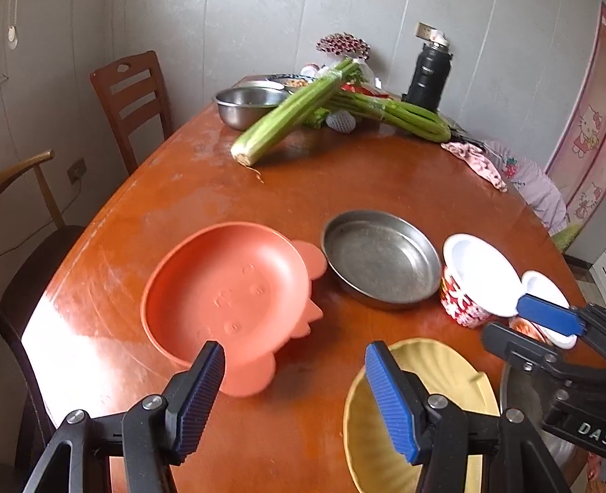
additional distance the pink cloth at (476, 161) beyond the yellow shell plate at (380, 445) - 41.9cm
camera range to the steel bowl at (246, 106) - 45.9cm
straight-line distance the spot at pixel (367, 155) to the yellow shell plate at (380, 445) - 47.5cm
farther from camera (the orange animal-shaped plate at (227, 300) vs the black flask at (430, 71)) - the black flask
